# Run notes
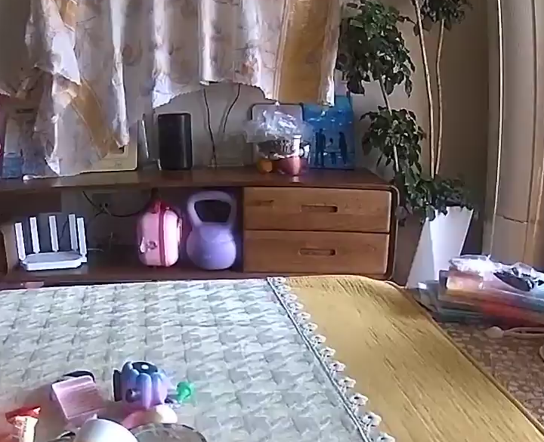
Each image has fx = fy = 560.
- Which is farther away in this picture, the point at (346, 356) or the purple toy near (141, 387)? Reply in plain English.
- The more distant is the point at (346, 356).
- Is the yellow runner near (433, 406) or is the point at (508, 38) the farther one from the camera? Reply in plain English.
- the point at (508, 38)
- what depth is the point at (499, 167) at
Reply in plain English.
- The point at (499, 167) sits about 1.902 m away.
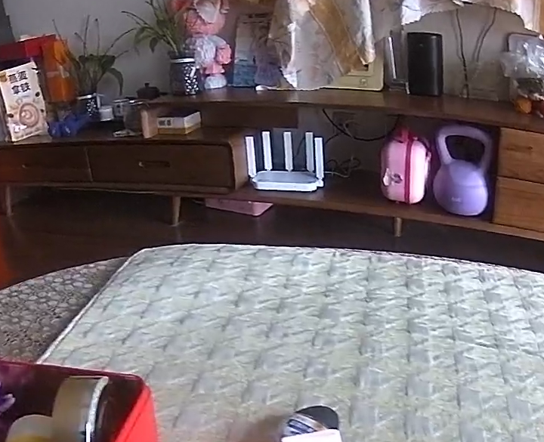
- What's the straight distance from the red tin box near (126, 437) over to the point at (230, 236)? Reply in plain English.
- Looks like 1.629 m.
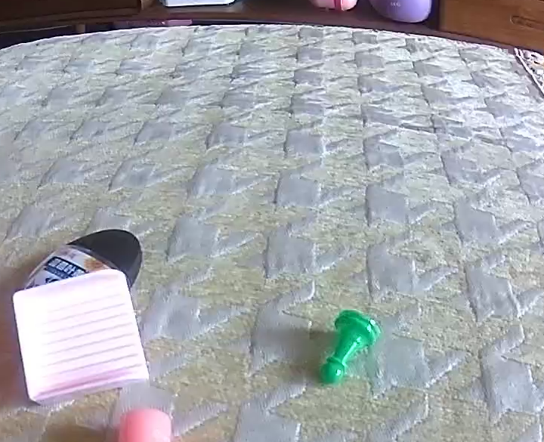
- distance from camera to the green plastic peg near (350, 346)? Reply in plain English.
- It's roughly 0.189 m from the lens.
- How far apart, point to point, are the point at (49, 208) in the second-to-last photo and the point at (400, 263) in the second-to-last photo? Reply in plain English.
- Just about 1.993 m.
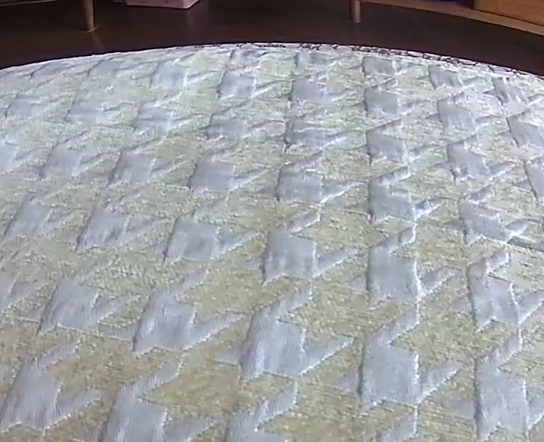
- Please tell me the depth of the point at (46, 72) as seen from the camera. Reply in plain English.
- Its depth is about 0.353 m.
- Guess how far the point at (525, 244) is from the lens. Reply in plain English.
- 0.239 m.
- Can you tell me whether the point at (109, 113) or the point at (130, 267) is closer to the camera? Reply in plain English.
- the point at (130, 267)
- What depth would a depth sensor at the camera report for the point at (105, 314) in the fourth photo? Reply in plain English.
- About 0.216 m.
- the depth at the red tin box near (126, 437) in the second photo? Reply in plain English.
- The depth is 0.301 m.
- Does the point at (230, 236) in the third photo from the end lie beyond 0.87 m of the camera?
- yes
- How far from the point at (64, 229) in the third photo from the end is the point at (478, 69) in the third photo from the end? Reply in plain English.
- Somewhere around 1.636 m.
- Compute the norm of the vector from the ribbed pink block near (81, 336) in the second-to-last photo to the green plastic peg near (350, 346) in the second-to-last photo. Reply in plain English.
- Close to 0.094 m.
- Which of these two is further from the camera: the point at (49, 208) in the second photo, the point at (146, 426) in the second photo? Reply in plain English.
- The more distant is the point at (49, 208) in the second photo.
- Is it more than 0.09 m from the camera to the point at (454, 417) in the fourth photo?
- yes
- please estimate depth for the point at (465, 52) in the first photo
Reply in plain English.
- 1.939 m, roughly.
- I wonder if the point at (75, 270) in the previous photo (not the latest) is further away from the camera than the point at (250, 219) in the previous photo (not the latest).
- no
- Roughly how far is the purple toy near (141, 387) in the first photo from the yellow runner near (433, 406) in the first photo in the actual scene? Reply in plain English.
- Somewhere around 0.277 m.
